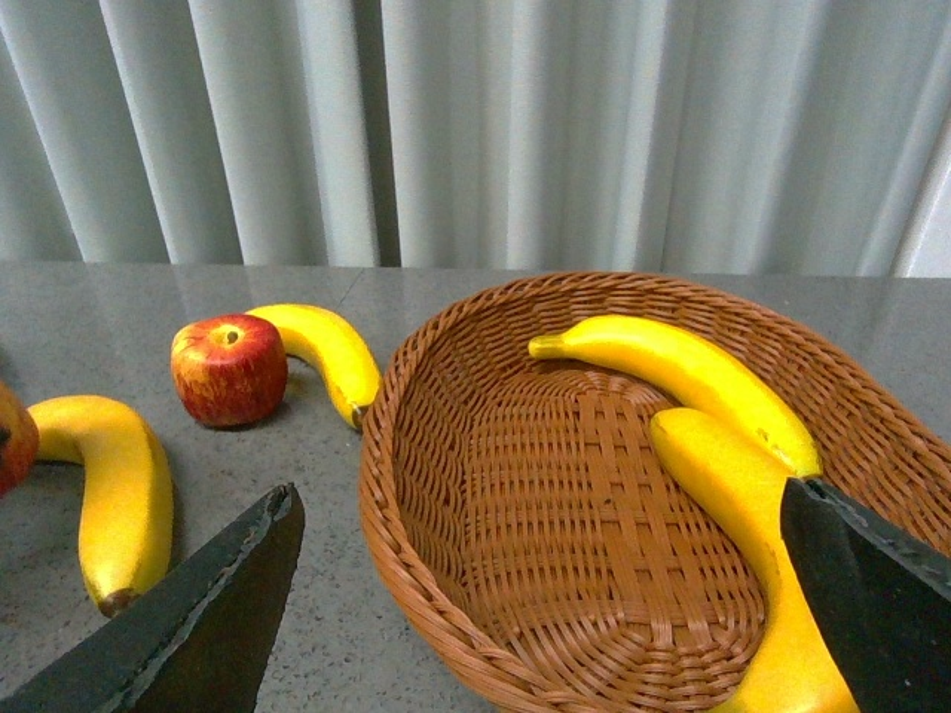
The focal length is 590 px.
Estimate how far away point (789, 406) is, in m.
0.35
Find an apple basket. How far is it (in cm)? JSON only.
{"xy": [537, 545], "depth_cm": 28.4}
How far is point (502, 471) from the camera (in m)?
0.33
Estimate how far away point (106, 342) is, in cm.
48.9
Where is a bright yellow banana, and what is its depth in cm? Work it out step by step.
Position in the image: (318, 334)
Endpoints: (310, 364), (353, 326)
Span in pixels = sqrt((353 - 310)^2 + (364 - 326)^2) = 57 px
Real span ≈ 3.9 cm
Depth = focal length * real span / span in pixels = 590 * 3.9 / 57 = 40.4 cm
